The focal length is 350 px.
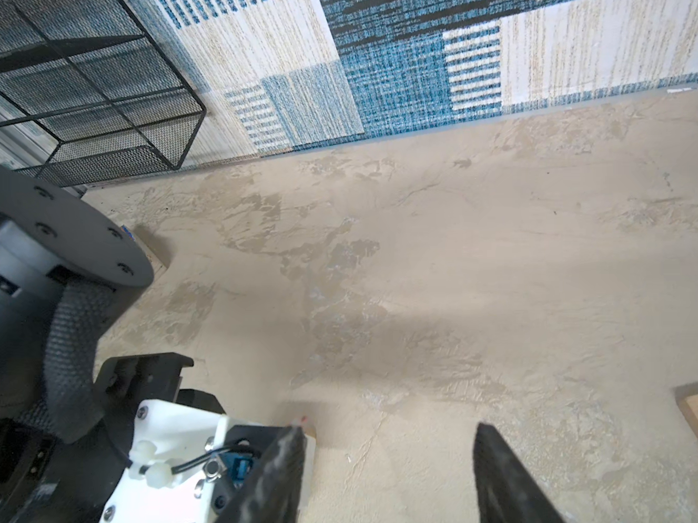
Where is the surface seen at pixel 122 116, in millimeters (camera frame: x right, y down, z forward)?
(-362, -222, 616)

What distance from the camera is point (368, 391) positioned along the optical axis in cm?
32.9

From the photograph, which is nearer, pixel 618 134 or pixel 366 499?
pixel 366 499

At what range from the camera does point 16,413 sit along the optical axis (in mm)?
143

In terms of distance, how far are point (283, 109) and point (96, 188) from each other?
1.441 ft

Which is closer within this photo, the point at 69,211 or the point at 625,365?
the point at 69,211

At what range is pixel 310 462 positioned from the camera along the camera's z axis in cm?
31.3

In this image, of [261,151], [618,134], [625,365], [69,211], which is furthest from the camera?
[261,151]

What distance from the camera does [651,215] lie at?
1.022 ft

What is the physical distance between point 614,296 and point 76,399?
0.358 metres

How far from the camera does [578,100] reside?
1.474 ft

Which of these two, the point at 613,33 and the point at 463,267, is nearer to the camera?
the point at 463,267

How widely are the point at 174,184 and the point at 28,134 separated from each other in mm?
282

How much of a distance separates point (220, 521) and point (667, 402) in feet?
1.019

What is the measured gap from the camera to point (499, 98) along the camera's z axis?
474mm

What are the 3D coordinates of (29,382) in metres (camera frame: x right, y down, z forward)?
(-0.107, 0.038, 0.136)

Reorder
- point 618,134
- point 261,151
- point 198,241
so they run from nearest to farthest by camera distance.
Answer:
point 618,134 → point 198,241 → point 261,151

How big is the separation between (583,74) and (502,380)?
1.282 ft

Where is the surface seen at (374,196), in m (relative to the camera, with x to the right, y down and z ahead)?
(0.035, -0.080, 0.461)

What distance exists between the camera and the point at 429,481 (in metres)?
0.273

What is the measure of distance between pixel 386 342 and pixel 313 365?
0.249 feet

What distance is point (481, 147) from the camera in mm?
440

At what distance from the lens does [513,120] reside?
45.0 cm
